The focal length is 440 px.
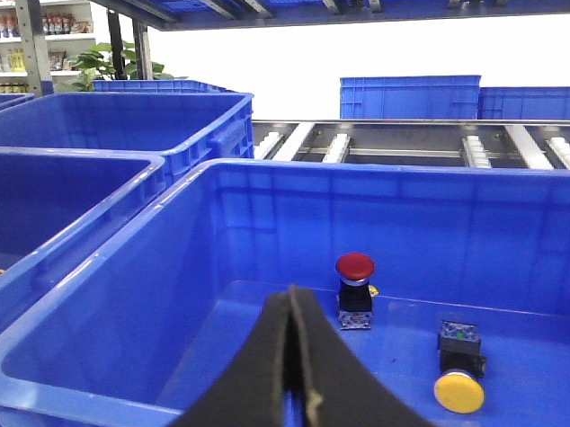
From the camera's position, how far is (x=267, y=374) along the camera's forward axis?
0.077 m

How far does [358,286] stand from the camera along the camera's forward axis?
423mm

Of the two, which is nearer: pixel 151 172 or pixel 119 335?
pixel 119 335

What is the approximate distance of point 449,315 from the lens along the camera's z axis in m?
0.456

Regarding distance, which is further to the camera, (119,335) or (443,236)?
(443,236)

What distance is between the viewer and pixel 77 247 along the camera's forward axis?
353mm

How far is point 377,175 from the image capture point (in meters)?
0.424

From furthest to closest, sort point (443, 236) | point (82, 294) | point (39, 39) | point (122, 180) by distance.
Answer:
point (39, 39) → point (122, 180) → point (443, 236) → point (82, 294)

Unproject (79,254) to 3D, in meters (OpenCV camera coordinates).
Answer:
(-0.162, 0.032, 0.351)

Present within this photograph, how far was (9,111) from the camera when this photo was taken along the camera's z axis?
0.740 meters

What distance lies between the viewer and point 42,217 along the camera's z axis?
57.0 centimetres

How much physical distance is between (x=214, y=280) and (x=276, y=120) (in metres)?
0.649

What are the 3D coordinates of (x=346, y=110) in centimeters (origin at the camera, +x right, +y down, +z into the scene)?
(16.7, -28.1, 118.9)

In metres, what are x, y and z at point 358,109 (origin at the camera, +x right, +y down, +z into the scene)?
(0.197, -0.281, 1.180)

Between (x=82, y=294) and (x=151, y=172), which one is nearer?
(x=82, y=294)

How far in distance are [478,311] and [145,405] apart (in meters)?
0.362

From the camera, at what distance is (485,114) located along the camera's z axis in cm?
126.0

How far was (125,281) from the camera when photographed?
0.336 metres

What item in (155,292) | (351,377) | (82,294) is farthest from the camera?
(155,292)

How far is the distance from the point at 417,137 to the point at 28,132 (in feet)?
2.607

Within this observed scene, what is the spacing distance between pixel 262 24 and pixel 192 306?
1.114 m

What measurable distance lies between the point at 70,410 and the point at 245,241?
0.998 feet

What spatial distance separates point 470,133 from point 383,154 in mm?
199
